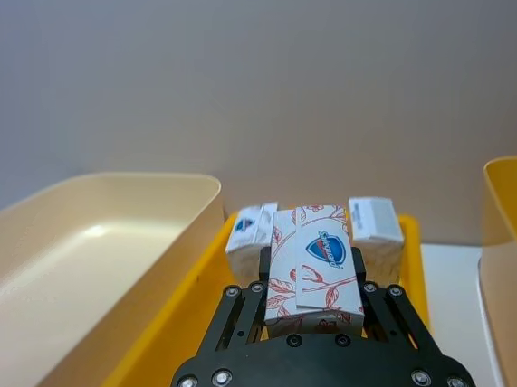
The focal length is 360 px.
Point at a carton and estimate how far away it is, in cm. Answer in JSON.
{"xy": [312, 286], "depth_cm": 14.0}
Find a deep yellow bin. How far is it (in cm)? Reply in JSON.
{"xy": [139, 381], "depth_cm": 21.5}
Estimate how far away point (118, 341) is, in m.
0.250
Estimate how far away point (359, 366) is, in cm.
11.0
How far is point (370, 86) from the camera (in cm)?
34.8
